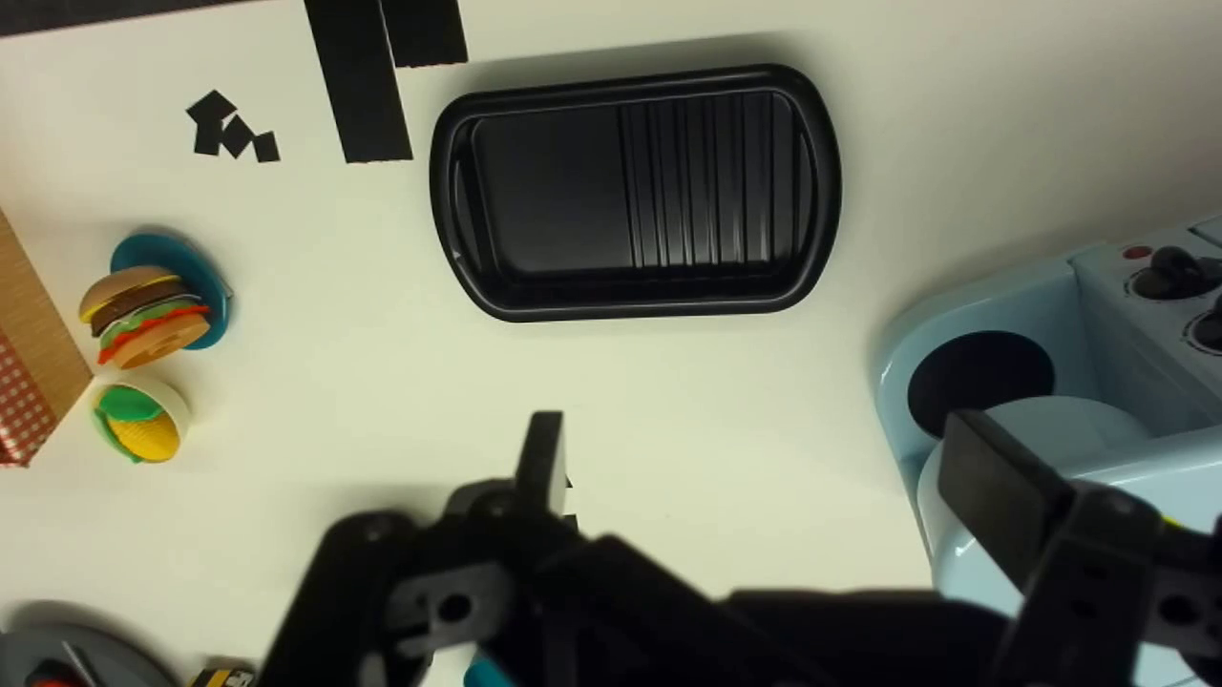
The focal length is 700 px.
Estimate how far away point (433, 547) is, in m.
0.113
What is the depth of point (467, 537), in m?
0.112
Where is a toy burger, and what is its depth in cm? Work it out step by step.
Location: (141, 311)
Endpoints: (127, 269), (162, 357)
Size in pixels = sqrt((162 - 127)**2 + (357 - 269)**2) = 95 px
Real size ~ 6.9 cm
Depth = focal length * real size / size in pixels = 700 * 6.9 / 95 = 50.8 cm
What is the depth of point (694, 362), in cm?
52.0
